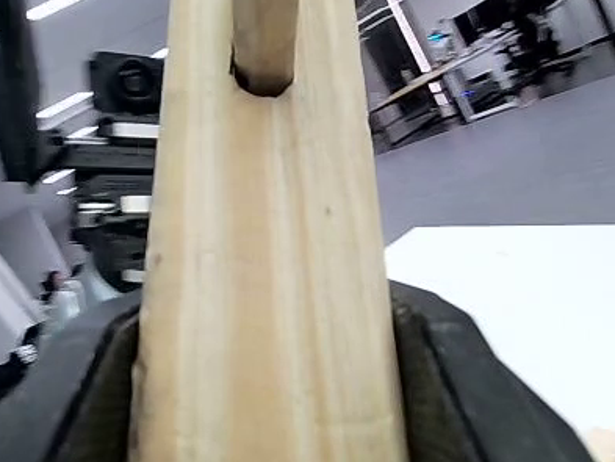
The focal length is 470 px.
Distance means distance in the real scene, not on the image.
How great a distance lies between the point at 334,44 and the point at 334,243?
0.044 meters

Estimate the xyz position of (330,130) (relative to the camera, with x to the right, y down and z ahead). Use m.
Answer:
(0.004, -0.019, 0.092)

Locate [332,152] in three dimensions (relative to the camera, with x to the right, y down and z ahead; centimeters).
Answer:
(0.5, -1.5, 9.0)

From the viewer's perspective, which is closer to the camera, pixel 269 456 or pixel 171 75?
pixel 269 456

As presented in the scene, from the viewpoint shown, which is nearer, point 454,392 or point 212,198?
point 454,392

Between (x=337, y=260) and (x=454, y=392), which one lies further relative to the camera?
(x=337, y=260)

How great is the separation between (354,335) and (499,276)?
55.4 cm

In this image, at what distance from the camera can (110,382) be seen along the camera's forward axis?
0.066 metres

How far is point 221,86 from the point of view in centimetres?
9.1

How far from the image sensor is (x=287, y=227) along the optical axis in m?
0.082

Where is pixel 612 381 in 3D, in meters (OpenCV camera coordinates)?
(0.224, 0.111, 0.360)

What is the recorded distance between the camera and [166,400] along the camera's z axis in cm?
7.0

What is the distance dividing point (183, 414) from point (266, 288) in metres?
0.023

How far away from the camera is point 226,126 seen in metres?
0.089

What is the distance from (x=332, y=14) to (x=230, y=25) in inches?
0.88

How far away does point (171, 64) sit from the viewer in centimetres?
9.4

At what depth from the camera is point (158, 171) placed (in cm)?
8.6

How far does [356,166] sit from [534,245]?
581 millimetres

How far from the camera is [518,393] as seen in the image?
0.061 metres

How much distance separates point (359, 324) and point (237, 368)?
21 mm

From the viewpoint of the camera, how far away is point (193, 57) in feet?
0.309
